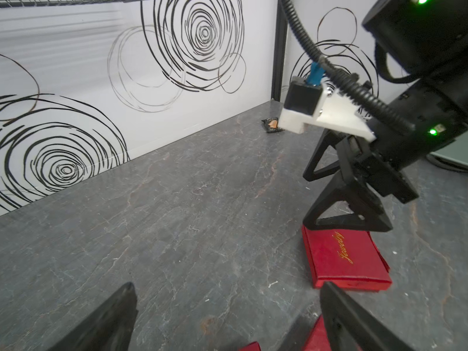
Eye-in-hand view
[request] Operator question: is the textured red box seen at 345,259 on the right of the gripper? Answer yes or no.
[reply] yes
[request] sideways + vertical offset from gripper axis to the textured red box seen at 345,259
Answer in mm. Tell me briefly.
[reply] You'd move 151 millimeters to the right and 113 millimeters down.
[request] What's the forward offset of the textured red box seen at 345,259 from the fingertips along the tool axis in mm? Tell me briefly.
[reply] 118 millimeters in the pointing direction.
